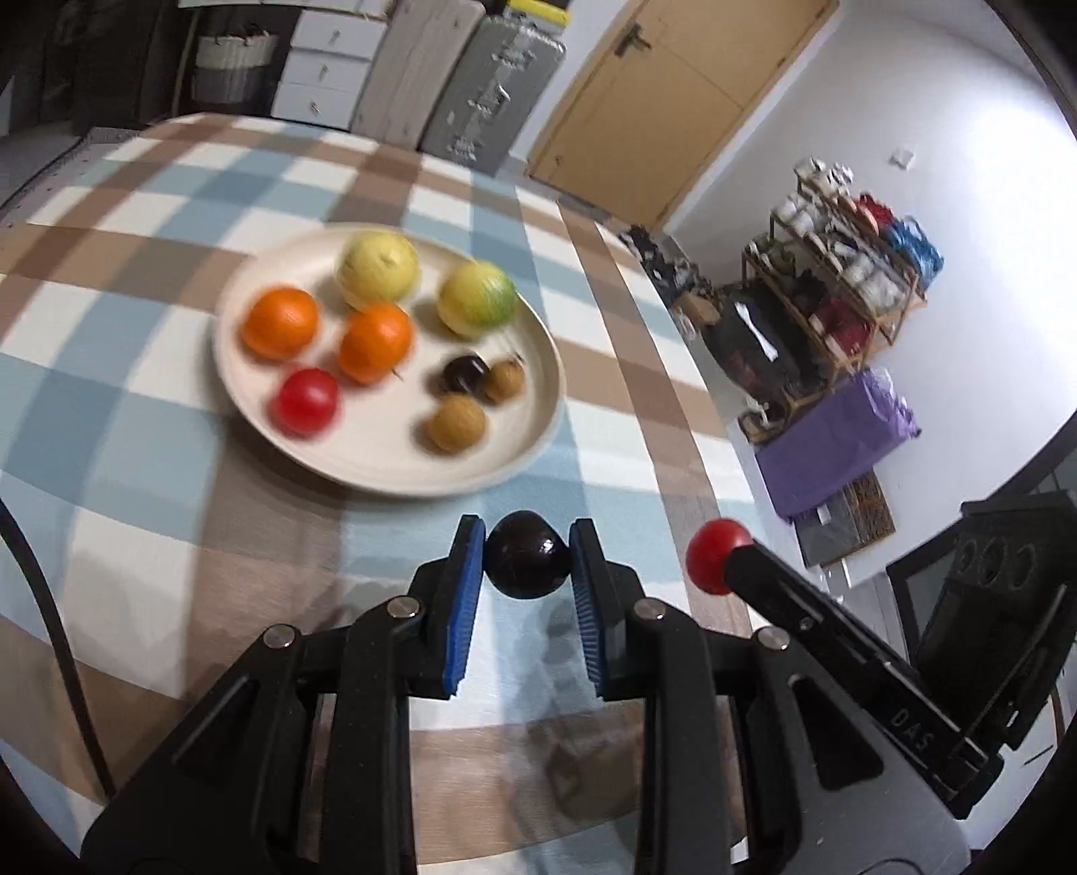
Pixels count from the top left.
Q: If the camera swivels sideways, in which direction, left or right, is the shoe rack @ (834, 271) lost before it is ever centred?
A: left
Q: Where should a robot be, right or left of the red tomato @ (306, 402), to pull it away from the side edge of the picture it's nearest?
A: right
Q: Is more or less of the red tomato @ (306, 402) found on the photo's left half than on its right half?
A: more
